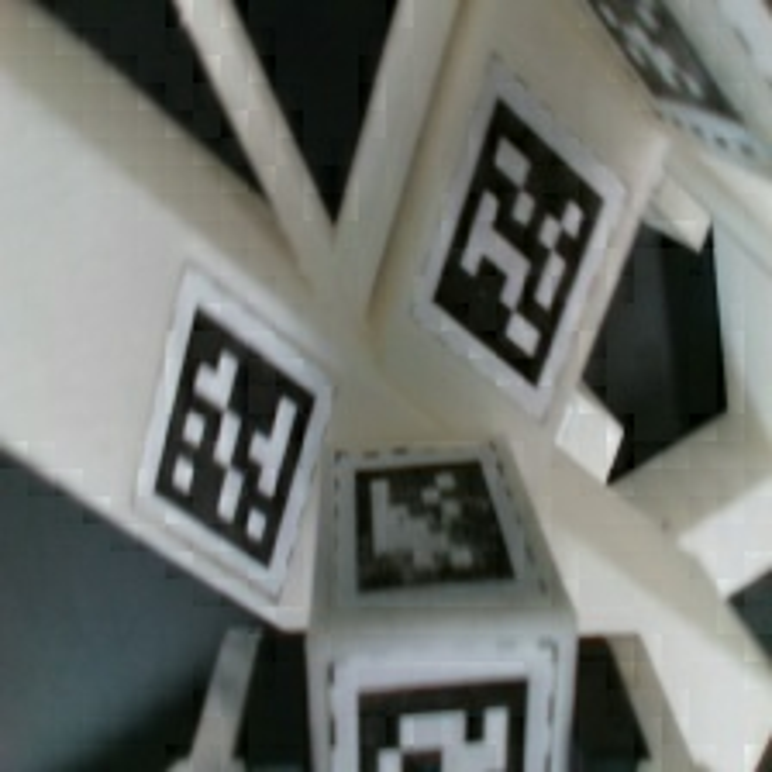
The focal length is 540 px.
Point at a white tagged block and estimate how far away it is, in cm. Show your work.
Position in the image: (442, 632)
Edges: (315, 608), (566, 608)
Size in the image = 566 − 315 = 251 px
True size ≈ 2.8 cm
Depth = focal length × true size / size in the image = 540 × 2.8 / 251 = 6.0 cm
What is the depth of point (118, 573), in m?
0.202
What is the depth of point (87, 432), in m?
0.090
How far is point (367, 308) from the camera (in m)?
0.098
